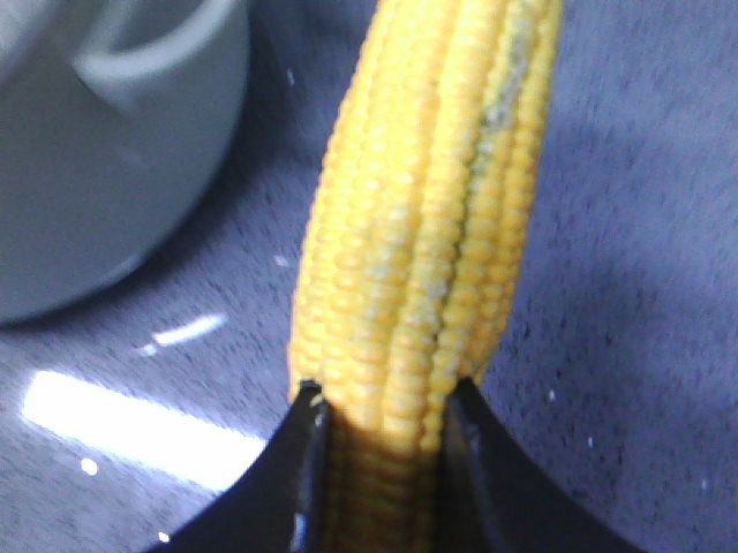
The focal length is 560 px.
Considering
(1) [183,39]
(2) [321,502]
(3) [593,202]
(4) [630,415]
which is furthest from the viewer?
(3) [593,202]

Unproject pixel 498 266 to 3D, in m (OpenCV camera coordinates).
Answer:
(0.022, 0.000, 0.098)

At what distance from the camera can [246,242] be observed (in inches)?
10.80

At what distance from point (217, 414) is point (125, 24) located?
0.166 m

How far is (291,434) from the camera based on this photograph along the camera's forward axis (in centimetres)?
9.3

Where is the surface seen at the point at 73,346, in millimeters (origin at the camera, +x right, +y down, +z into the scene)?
(-141, 39, 268)

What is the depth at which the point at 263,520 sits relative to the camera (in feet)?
0.226

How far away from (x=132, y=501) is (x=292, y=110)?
19.8 centimetres

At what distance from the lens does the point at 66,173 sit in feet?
0.598

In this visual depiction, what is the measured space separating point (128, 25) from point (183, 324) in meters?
0.143

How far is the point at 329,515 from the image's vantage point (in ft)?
0.302

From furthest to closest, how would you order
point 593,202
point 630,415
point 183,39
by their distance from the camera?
1. point 593,202
2. point 630,415
3. point 183,39

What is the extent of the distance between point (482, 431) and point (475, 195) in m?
0.038

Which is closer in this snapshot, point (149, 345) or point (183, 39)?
point (183, 39)

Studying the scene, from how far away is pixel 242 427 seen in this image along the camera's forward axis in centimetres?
25.6

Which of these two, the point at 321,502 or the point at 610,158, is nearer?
the point at 321,502

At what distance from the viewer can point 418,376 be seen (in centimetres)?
9.2

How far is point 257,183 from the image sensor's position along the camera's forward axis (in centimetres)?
28.0

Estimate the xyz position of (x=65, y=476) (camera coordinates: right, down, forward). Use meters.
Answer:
(-0.138, 0.095, 0.256)

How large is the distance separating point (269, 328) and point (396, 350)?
0.182 m

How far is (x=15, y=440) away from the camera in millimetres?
261

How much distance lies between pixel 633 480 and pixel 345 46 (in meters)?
0.245

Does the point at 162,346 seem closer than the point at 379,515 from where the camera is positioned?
No
